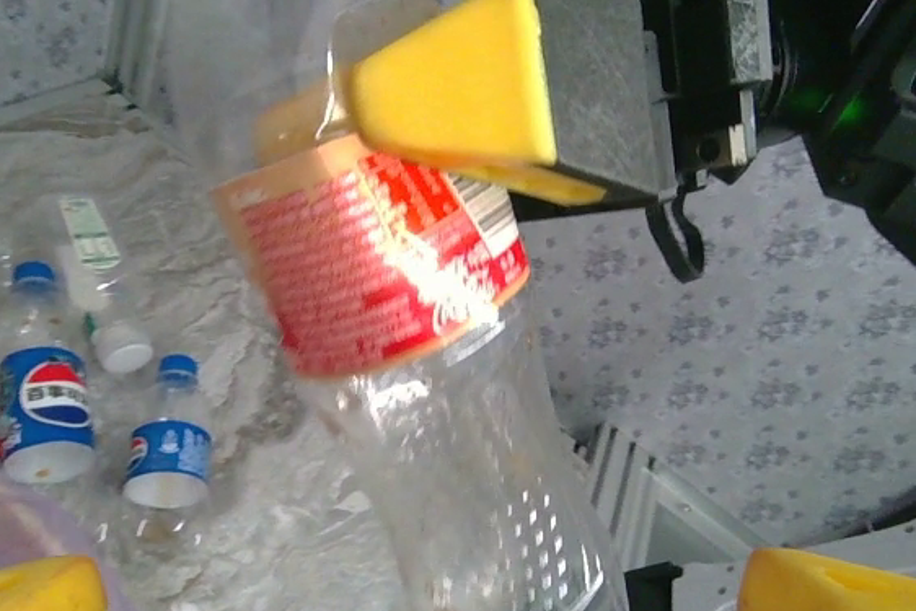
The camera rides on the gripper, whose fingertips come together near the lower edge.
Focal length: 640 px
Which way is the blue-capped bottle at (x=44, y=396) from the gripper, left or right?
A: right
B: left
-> B
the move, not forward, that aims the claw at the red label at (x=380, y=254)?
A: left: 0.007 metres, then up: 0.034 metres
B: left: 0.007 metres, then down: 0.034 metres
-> A
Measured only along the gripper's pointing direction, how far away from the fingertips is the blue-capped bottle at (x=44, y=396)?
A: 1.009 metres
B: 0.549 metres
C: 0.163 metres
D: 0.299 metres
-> D
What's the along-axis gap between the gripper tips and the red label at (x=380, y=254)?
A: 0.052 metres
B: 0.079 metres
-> A
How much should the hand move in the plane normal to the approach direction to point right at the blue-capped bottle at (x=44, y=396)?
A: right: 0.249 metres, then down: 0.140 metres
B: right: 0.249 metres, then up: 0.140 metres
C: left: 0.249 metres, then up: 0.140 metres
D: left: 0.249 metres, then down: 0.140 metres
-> D
